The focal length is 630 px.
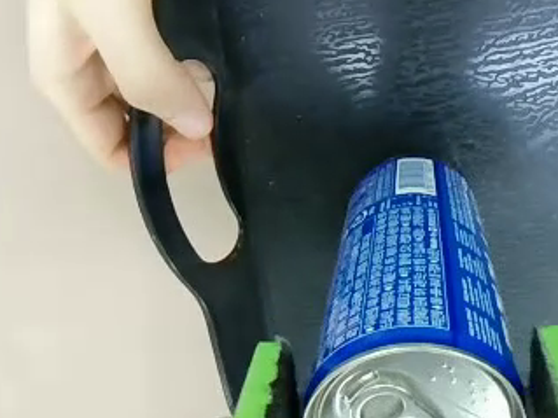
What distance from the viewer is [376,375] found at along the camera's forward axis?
0.13 m

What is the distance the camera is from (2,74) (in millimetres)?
479

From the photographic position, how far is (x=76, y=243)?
0.53 m

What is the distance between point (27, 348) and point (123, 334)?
11.9 centimetres

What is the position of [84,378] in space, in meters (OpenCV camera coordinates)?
(-0.192, 0.164, 0.585)

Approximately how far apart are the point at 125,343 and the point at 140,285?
0.07 metres

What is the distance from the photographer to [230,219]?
1.596 ft

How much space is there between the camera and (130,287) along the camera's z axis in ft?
1.74

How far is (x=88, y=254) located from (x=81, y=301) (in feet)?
0.17

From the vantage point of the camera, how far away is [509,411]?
0.409 ft

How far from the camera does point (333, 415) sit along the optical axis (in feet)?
0.44

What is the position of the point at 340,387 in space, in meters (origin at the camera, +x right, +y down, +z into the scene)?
(0.012, 0.038, 0.131)

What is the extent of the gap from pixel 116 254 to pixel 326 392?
41.6cm

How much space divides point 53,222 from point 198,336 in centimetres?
15.8

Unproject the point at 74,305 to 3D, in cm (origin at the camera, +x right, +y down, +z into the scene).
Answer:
(-18.7, 8.7, 55.2)

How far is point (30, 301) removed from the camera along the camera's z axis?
56.2 cm

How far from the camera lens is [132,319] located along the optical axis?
0.54m
